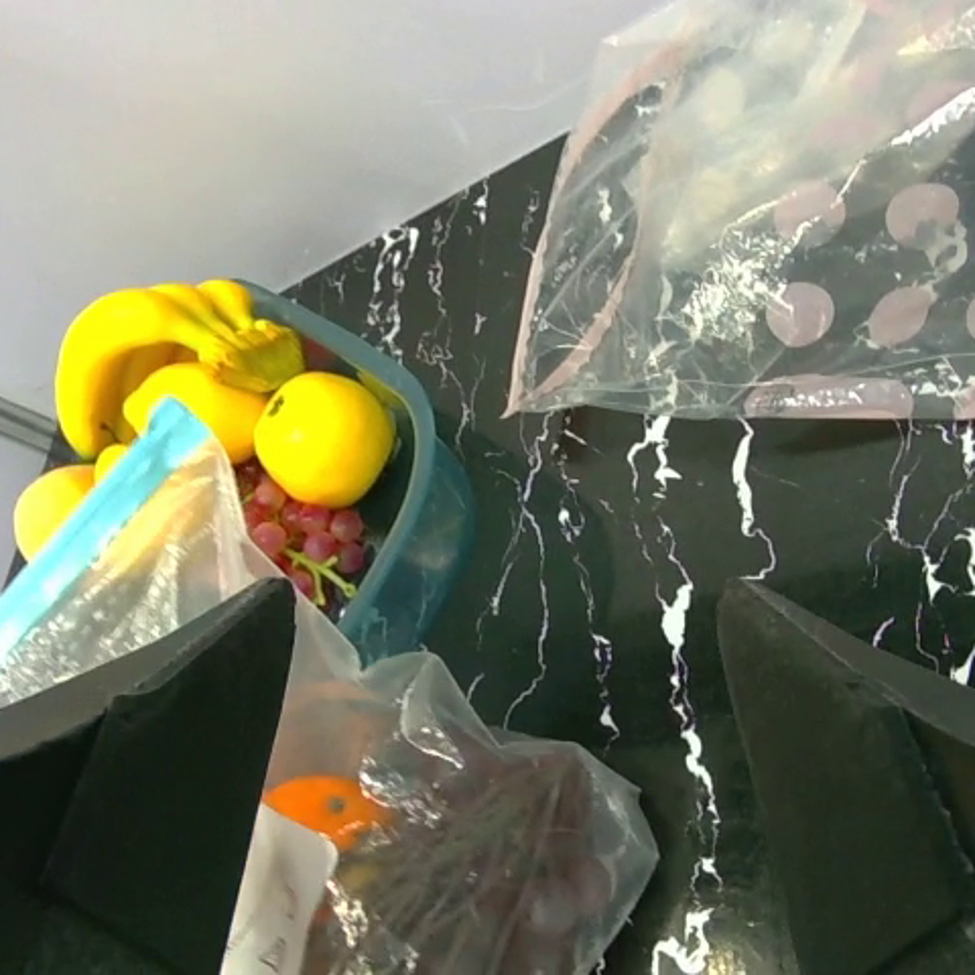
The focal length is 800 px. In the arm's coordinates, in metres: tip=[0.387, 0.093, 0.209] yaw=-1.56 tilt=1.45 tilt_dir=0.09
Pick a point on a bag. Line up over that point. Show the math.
Bag: pixel (833, 208)
Where the gripper would land: (826, 778)
Gap right in the image ~ 0.065 m
Gap up in the image ~ 0.190 m
Image right, in the arm's axes = (cos(yaw), sin(yaw)) = (cos(-1.56), sin(-1.56)) = (0.011, -1.000)
Image up, in the arm's axes = (-sin(yaw), cos(yaw)) = (1.000, 0.011)
Move = gap right * image right + gap up * image up = 0.065 * (0.011, -1.000) + 0.190 * (1.000, 0.011) = (0.191, -0.063) m
Goal = tip + move = (0.387, 0.093) + (0.191, -0.063) = (0.578, 0.030) m
Length of the move = sqrt(0.191**2 + (-0.063)**2) = 0.201 m
Lined up before moving (within 0.02 m)? 0.201 >= 0.02, so no
